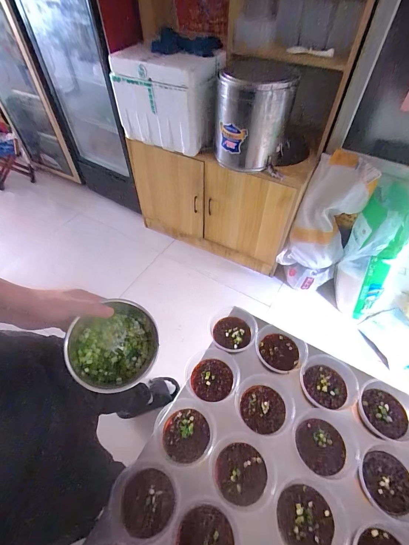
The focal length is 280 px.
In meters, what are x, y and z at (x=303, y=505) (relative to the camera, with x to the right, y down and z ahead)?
(0.165, 0.389, 0.460)

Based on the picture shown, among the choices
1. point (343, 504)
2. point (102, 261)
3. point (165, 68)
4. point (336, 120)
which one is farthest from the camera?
point (102, 261)

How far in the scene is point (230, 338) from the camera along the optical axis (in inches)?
25.53

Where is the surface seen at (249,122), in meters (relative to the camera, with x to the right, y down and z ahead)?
(0.180, -0.603, 1.110)

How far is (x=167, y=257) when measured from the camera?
6.437 ft

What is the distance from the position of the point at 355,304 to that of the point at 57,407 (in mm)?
1472

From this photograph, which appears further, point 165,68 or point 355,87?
point 355,87

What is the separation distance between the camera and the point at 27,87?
146.5cm

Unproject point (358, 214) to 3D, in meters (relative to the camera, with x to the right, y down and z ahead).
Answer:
(0.779, -0.295, 1.396)

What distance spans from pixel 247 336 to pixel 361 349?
1.048m

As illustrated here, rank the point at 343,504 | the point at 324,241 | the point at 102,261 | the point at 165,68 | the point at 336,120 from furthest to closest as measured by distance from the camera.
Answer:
the point at 102,261 → the point at 324,241 → the point at 336,120 → the point at 165,68 → the point at 343,504

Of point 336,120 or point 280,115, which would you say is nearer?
point 280,115

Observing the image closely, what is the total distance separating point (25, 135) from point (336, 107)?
1.880m

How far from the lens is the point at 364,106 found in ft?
3.923

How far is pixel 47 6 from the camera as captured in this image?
1.115 meters

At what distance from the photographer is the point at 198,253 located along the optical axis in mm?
1847

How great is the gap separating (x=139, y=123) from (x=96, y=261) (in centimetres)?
129.8

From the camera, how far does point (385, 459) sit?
19.36 inches

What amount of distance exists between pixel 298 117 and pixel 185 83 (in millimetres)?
489

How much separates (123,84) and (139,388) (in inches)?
50.96

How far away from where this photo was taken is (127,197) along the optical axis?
1763 mm

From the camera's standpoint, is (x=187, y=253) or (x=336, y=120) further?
(x=187, y=253)

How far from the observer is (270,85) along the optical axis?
912mm
